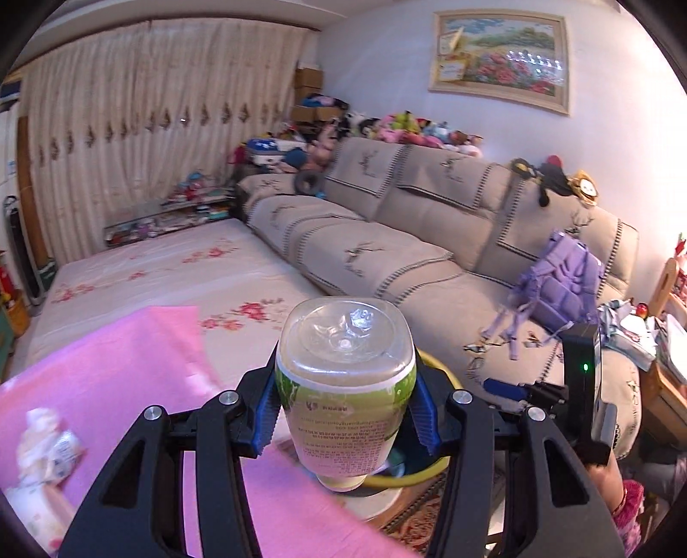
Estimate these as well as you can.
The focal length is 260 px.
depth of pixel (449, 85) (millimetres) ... 1326
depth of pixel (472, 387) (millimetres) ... 719
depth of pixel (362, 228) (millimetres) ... 1434
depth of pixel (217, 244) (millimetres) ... 1790
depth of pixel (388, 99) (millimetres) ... 1748
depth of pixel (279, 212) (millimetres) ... 1649
